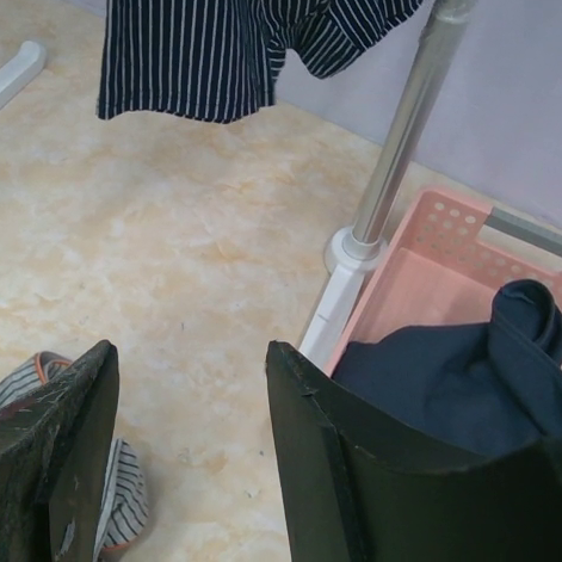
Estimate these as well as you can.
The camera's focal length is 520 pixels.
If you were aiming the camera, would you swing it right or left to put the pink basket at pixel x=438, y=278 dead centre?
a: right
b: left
a

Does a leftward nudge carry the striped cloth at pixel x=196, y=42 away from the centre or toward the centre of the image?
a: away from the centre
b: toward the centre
a

